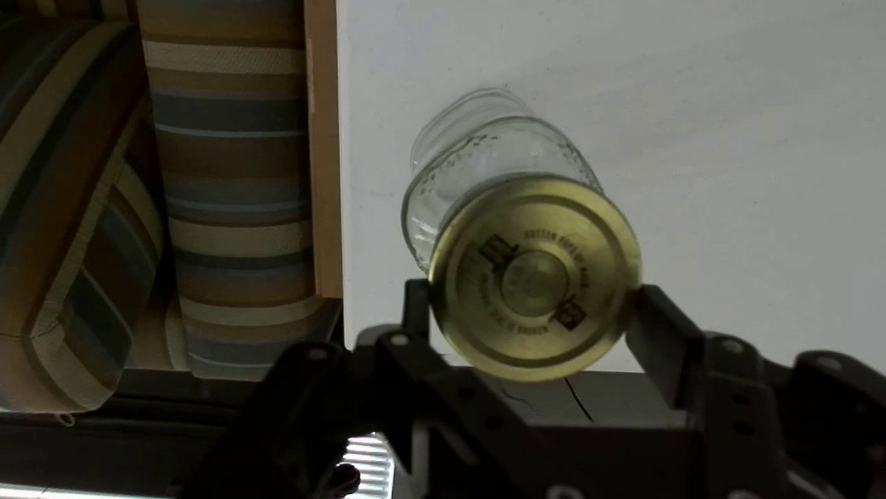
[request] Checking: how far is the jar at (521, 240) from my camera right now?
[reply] 15.7 cm
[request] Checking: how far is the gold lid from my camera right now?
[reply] 15.8 cm
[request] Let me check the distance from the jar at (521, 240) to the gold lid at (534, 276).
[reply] 1.2 cm
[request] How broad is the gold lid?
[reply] 6.5 cm
